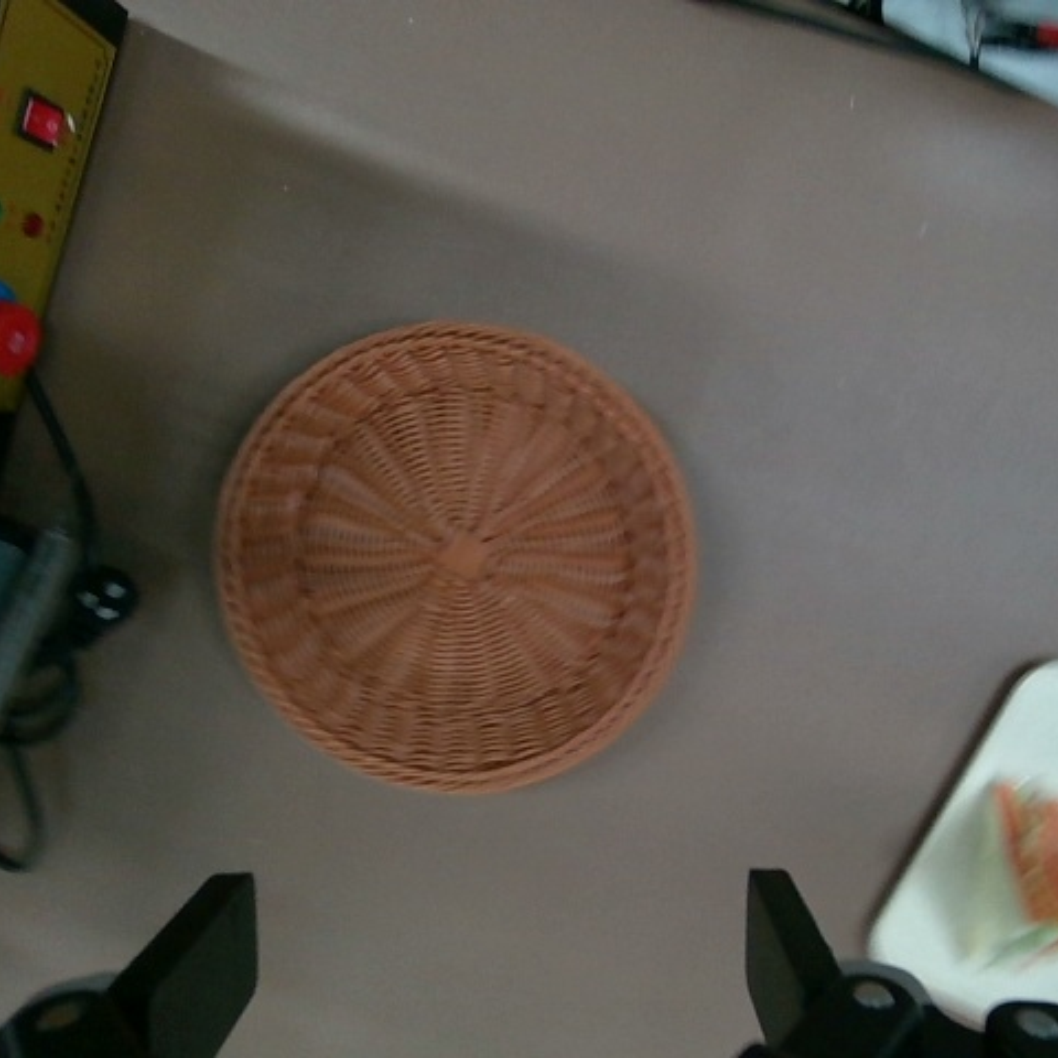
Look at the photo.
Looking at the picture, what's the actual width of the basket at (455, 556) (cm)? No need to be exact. 29 cm
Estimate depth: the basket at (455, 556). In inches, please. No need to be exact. 22 in
